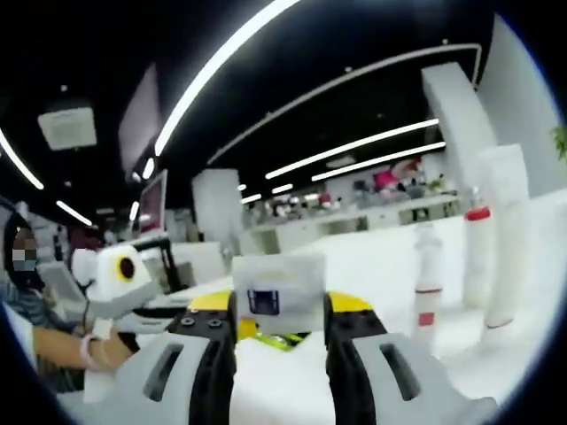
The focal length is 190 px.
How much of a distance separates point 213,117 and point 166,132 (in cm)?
91.2

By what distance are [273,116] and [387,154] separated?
3.413 m

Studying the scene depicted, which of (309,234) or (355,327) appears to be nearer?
(355,327)

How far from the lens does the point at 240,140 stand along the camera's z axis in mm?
3584

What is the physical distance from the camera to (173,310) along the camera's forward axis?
0.152 metres

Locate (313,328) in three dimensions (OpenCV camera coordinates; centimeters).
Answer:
(2.0, 7.5, 10.2)

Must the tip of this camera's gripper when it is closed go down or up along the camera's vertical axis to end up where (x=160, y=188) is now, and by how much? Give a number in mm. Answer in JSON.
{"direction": "up", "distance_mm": 146}

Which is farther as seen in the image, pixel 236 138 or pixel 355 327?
pixel 236 138

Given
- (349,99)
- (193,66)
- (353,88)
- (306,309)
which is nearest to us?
(306,309)

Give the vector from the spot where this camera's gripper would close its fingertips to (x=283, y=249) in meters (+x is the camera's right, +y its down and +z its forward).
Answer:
(0.003, 0.562, 2.906)

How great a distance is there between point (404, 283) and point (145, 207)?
3.239 ft

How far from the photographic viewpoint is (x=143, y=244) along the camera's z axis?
1.708 ft

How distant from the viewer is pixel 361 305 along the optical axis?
3.32 inches

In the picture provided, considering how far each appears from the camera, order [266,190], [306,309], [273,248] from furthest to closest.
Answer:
[266,190], [273,248], [306,309]

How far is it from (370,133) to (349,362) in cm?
489.4

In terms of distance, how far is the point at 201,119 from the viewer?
285.4 cm

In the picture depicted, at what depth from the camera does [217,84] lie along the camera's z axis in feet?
7.005

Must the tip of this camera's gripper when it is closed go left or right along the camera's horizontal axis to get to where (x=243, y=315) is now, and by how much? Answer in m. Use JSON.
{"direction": "left", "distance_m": 0.036}

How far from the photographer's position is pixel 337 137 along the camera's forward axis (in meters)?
4.230

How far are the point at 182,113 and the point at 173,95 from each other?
34.6 cm

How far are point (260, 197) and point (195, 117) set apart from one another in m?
2.932

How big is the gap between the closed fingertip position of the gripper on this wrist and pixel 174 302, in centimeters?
14.0

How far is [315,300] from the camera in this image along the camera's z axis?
10.3cm

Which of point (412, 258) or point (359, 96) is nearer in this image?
point (412, 258)

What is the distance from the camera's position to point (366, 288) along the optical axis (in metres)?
0.324

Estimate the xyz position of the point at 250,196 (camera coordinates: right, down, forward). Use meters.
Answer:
(-0.894, -0.431, 5.220)

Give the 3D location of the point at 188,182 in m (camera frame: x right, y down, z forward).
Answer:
(-2.496, -0.762, 4.532)
